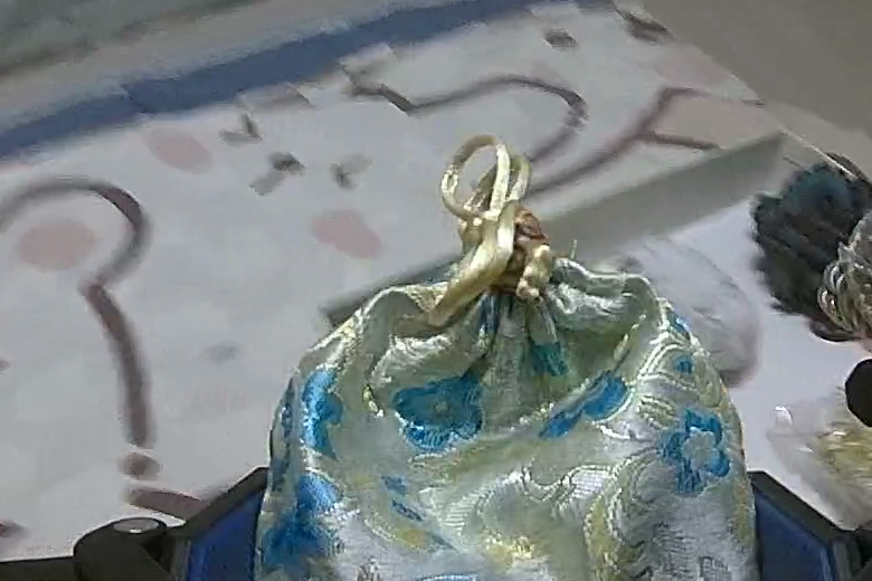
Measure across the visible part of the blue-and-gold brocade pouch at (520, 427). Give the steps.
Actual span ≈ 7.5 cm
Opposite edges: (269, 436), (739, 421)
Apparent span = √((739 - 269)² + (436 - 421)²) = 470 px
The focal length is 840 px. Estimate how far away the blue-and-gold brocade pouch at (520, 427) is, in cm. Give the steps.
Distance from the camera = focal length · actual span / apparent span = 840 · 7.5 / 470 = 13.4 cm
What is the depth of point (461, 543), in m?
0.117
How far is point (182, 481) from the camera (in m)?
0.338
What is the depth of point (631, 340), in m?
0.134
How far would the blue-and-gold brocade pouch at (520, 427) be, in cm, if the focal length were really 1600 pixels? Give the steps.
Distance from the camera = focal length · actual span / apparent span = 1600 · 7.5 / 470 = 25.5 cm
